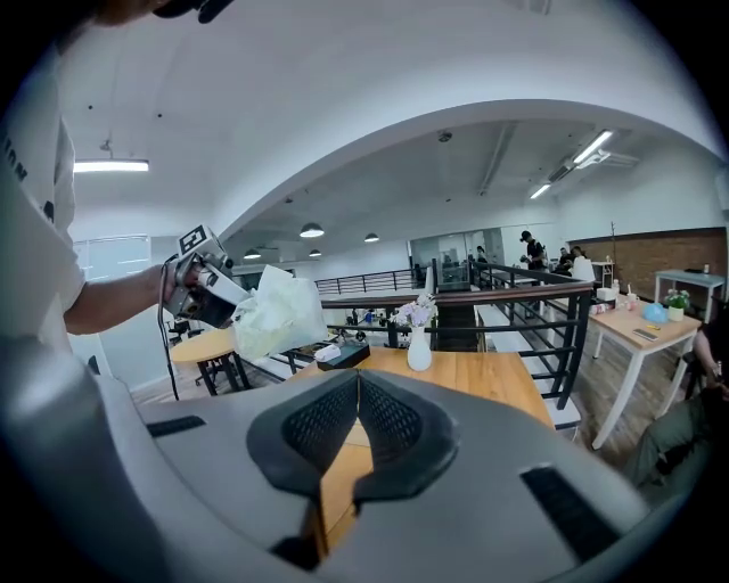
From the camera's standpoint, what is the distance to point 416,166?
3.426 m

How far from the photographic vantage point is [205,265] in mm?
228

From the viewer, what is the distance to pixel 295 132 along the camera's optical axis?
1326 mm

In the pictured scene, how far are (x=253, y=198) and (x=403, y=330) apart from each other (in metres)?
2.183

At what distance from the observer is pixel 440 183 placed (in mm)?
4230

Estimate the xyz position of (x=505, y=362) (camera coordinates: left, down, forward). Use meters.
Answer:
(-0.630, 0.327, 0.593)

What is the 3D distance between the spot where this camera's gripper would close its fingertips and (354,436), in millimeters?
444

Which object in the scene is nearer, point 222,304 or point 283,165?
point 222,304

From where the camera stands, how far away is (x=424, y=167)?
347.7cm

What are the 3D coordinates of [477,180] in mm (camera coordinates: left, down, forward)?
(-3347, -3111, 3931)

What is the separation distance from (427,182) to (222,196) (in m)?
4.793

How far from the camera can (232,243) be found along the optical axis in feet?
16.119

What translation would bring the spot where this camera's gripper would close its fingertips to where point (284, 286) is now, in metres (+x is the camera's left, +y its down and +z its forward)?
(0.092, -0.055, 0.104)

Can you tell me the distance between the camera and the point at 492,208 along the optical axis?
4663 millimetres

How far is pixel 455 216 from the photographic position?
17.329ft

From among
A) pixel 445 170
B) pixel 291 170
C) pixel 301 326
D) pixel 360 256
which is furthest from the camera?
pixel 360 256

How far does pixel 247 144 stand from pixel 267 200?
1.150 m

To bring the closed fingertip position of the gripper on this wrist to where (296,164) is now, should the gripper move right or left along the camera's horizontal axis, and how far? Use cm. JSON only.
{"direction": "left", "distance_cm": 59.7}

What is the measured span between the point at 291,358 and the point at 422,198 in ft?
19.148

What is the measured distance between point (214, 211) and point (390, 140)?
10.680 feet

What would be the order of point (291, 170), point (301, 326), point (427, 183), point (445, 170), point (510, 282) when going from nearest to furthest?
point (301, 326)
point (291, 170)
point (510, 282)
point (445, 170)
point (427, 183)

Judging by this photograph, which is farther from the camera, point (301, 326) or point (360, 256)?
point (360, 256)

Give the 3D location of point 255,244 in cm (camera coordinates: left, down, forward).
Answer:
(371.8, -154.8, 540.6)

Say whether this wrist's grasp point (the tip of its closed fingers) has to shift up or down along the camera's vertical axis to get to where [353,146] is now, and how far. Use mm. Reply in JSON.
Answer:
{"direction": "up", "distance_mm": 1155}

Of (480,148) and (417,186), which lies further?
(417,186)

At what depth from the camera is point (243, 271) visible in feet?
18.710

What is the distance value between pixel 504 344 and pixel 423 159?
384.8 centimetres
